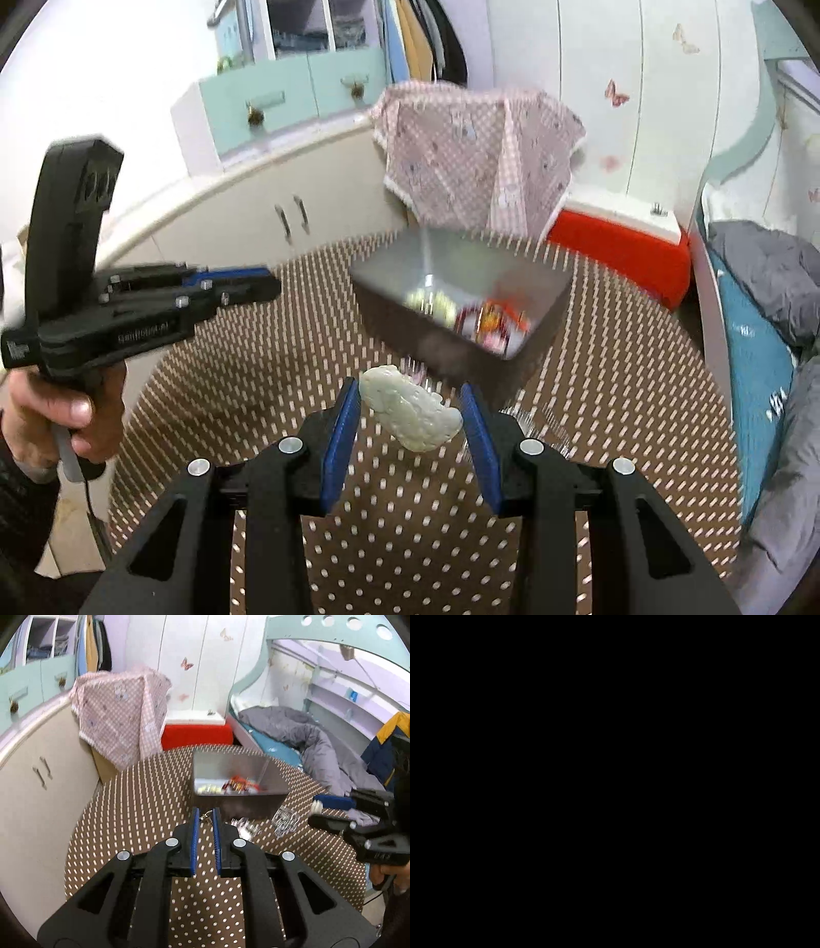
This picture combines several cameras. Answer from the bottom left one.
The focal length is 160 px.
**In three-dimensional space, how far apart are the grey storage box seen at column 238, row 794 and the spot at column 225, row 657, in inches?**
Around 63.5 inches.

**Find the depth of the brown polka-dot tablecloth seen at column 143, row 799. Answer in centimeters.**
Maybe 24.8 centimeters.

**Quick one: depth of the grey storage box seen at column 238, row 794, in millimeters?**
Looks like 197 millimeters.

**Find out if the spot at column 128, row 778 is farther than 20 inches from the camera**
no

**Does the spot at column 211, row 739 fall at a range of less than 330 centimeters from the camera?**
yes

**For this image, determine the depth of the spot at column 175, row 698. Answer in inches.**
Approximately 57.9 inches.

